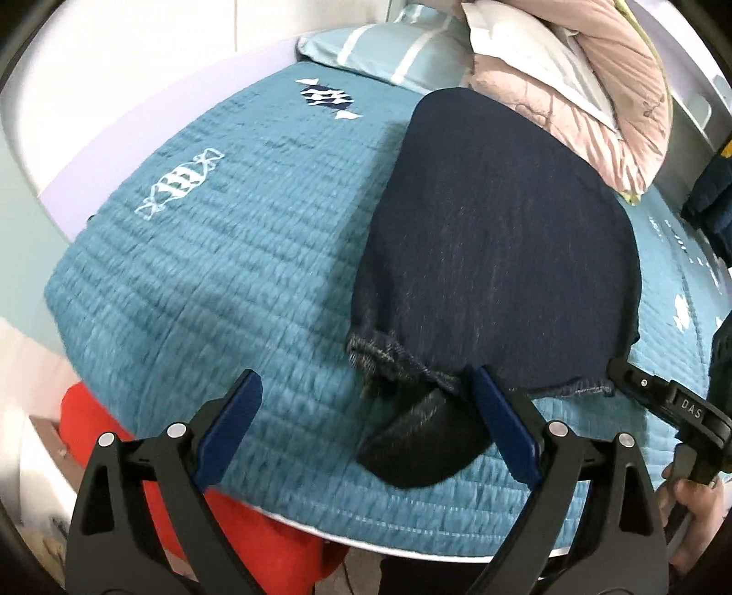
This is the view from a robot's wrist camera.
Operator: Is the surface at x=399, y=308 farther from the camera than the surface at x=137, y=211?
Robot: no
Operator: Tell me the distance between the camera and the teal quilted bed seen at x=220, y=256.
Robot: 17.6 centimeters
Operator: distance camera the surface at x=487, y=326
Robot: 12.1 centimeters
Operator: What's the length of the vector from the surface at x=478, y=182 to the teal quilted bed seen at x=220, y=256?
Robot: 18.1 centimeters
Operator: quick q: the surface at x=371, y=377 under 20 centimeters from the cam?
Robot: yes
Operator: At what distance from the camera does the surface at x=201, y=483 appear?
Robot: 5.5 centimeters
